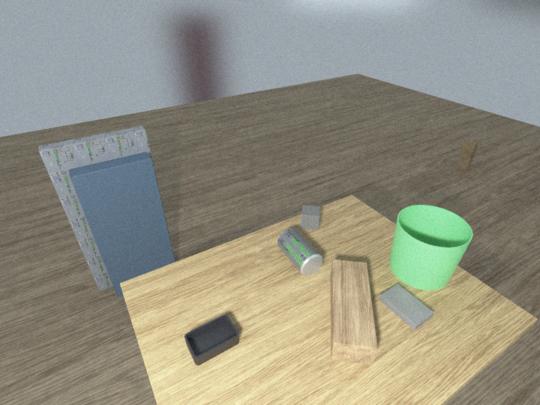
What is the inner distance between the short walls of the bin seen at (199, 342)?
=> 8.9 cm
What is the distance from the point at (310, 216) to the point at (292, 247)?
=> 15.5 cm
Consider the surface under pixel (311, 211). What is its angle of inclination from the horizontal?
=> 0 degrees
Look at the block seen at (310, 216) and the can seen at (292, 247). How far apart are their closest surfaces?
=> 6.9 cm
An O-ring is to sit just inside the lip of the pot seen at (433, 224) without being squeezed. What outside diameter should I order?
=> 15.8 cm
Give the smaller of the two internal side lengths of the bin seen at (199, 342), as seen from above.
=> 5.5 cm
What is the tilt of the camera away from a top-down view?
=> 56 degrees
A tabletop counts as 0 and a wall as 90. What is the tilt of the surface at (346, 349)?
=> 90 degrees
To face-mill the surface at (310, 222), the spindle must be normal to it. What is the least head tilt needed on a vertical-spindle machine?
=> 90 degrees
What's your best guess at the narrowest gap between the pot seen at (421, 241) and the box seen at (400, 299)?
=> 2.9 cm
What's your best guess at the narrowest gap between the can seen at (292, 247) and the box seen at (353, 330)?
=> 2.6 cm
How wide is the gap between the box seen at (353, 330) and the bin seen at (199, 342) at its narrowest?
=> 18.6 cm
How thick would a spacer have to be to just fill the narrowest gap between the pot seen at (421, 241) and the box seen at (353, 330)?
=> 7.9 cm
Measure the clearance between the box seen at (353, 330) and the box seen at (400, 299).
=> 3.0 cm
